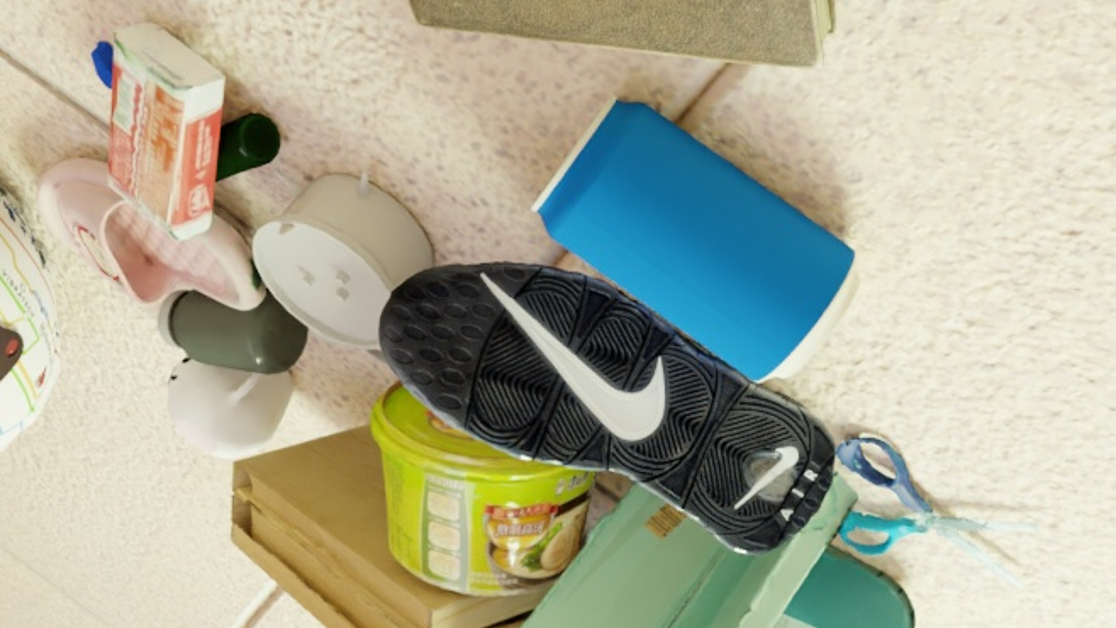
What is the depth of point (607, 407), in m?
0.791
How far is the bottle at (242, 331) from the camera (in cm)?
110.1
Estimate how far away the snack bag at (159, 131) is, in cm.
94.6
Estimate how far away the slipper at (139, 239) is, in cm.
107.7
